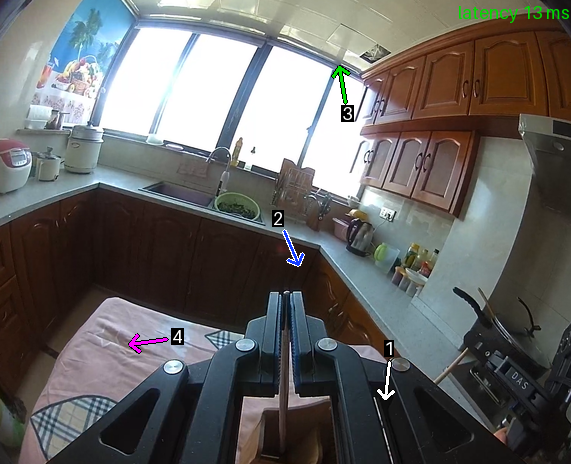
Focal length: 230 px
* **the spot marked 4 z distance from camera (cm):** 31
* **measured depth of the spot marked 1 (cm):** 6
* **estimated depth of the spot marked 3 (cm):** 178
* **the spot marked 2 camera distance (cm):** 142
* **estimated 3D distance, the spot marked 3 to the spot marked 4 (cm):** 240
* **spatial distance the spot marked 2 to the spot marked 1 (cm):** 136
